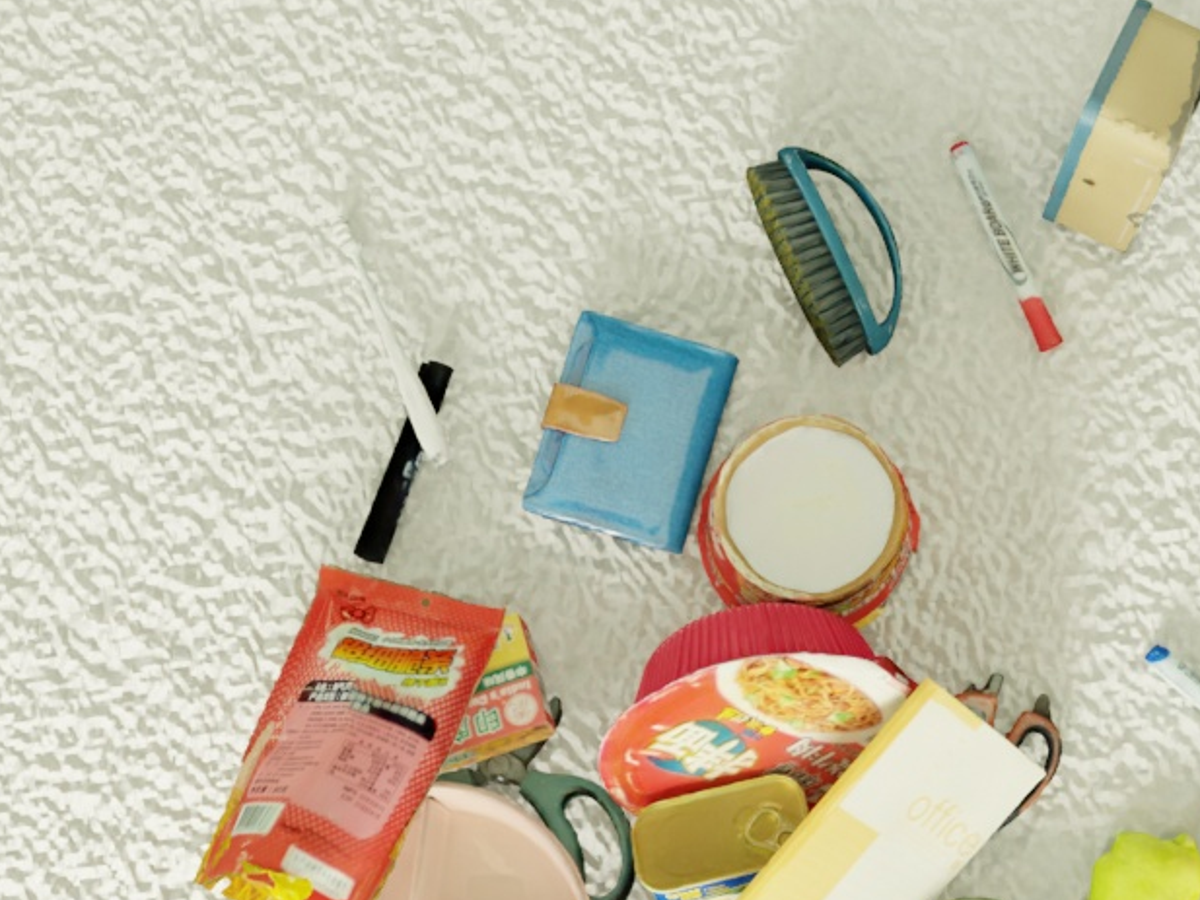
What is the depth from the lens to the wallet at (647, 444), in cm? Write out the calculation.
Edges: (656, 330), (596, 532)
Physical span across the line of sight ≈ 13.1 cm
Span in the image = √((656 − 596)² + (532 − 330)²) = 211 px
Focal length ≈ 1780 px
Distance = focal length × physical span / span in the image = 1780 × 13.1 / 211 = 110.5 cm
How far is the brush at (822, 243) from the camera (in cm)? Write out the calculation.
Edges: (787, 146), (884, 349)
Physical span across the line of sight ≈ 14.0 cm
Span in the image = √((884 − 787)² + (349 − 146)²) = 225 px
Distance = focal length × physical span / span in the image = 1780 × 14.0 / 225 = 110.8 cm
